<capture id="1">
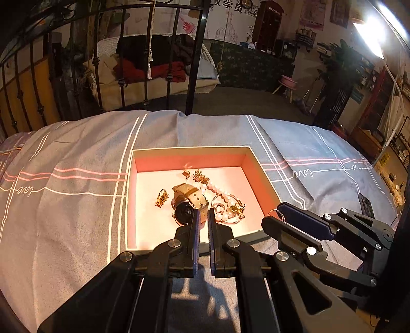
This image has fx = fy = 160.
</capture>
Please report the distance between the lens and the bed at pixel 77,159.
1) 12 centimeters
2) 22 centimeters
2

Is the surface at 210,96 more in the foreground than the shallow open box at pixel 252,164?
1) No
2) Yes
1

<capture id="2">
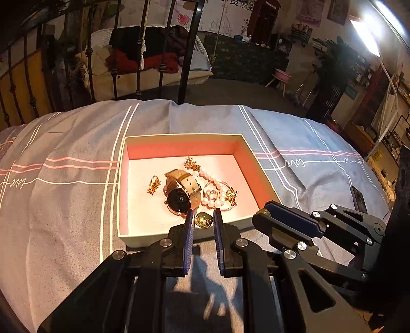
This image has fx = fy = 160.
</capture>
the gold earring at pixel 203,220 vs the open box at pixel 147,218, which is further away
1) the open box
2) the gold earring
1

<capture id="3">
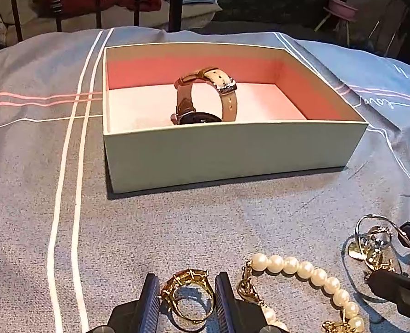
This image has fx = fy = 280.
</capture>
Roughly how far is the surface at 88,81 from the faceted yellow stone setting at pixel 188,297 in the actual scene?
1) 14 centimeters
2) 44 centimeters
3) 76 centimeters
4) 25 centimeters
4

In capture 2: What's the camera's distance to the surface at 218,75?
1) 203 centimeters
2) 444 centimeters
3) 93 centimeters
1

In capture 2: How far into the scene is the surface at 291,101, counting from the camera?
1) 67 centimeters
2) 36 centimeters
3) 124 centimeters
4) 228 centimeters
4

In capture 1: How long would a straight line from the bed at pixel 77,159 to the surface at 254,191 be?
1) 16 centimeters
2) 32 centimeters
2

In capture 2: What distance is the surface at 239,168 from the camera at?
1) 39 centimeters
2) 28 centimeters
2

